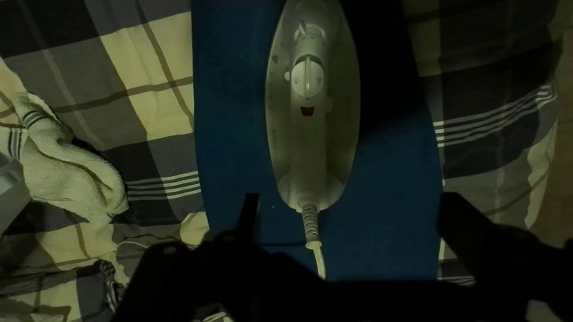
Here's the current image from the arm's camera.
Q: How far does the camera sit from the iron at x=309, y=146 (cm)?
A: That's 30.5 cm.
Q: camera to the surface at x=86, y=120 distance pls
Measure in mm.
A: 473 mm.
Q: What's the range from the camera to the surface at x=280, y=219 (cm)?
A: It's 49.7 cm away.
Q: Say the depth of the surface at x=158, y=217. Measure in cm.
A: The surface at x=158, y=217 sits about 55.0 cm away.
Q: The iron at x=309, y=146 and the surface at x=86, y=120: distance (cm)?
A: Approximately 35.0 cm.
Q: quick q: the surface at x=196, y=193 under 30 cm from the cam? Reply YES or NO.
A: NO
